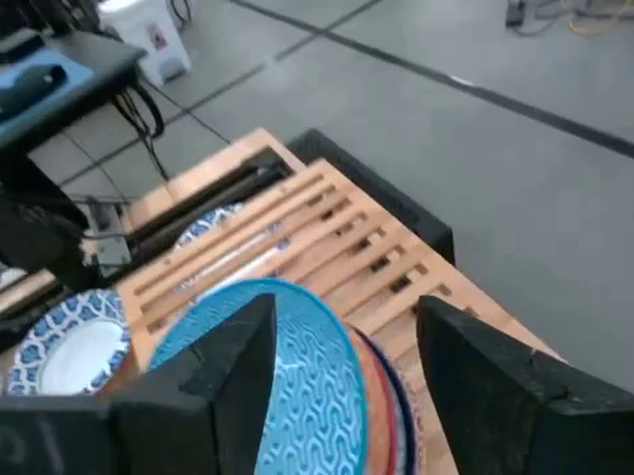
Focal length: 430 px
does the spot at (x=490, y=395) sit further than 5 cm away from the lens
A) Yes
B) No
A
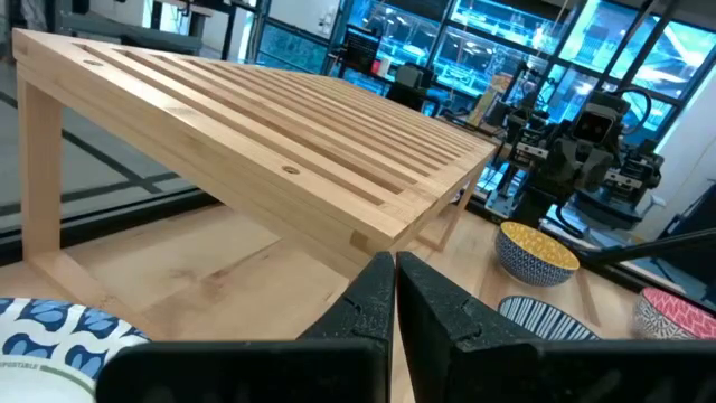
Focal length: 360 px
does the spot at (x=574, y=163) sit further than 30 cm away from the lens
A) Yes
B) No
A
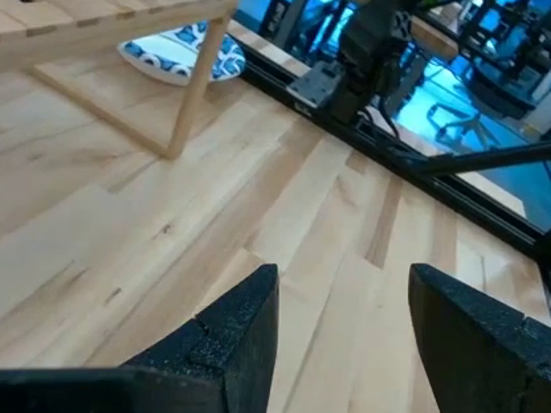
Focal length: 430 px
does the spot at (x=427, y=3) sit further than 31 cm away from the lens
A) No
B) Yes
B
